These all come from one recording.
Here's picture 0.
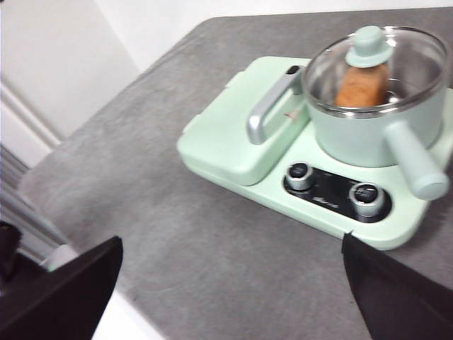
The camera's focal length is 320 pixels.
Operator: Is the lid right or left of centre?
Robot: Right.
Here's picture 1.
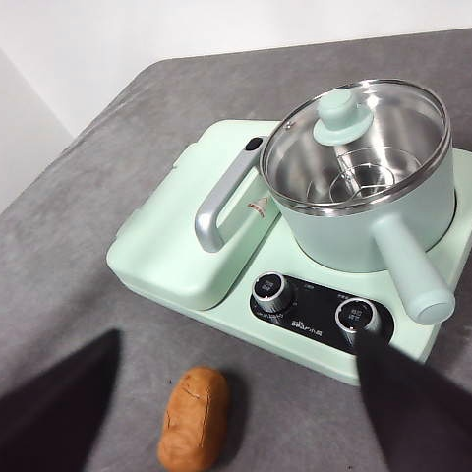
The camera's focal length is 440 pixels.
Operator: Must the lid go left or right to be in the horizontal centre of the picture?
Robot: Left.
